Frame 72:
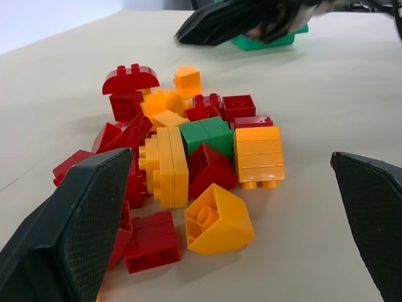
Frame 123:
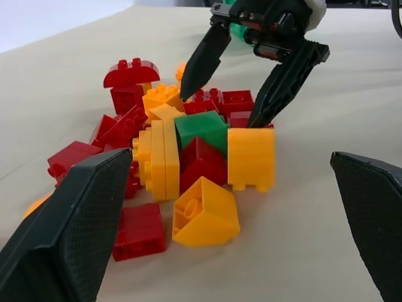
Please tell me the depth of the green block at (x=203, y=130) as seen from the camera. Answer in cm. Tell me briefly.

About 21.4 cm from the camera.

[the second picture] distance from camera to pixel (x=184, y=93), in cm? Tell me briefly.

The depth is 25.9 cm.

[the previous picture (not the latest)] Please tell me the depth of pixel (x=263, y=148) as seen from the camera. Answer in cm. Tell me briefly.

Pixel (x=263, y=148) sits about 20.5 cm away.

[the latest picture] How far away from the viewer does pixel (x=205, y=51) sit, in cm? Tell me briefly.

That's 25.3 cm.

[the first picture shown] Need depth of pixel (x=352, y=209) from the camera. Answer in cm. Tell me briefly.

Somewhere near 8.9 cm.

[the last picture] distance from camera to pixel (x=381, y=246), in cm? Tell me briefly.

Estimated at 7.3 cm.

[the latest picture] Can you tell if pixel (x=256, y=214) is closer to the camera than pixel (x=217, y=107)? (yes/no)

Yes

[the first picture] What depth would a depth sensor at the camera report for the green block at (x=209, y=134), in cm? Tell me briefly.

Approximately 22.2 cm.

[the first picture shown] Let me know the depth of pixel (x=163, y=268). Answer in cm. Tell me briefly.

It's about 17.2 cm away.

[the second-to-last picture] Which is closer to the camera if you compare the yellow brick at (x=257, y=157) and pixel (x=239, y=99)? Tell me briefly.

That would be the yellow brick at (x=257, y=157).

